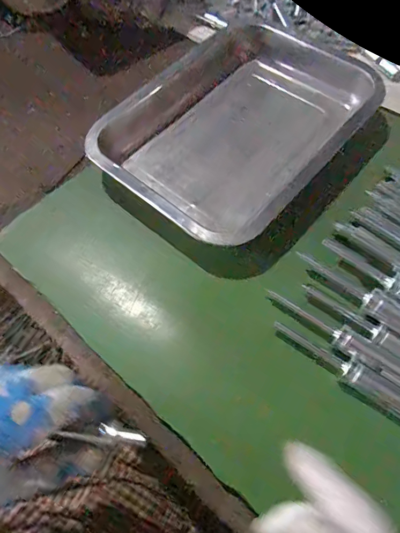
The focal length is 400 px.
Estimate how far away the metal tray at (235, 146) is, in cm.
38.5
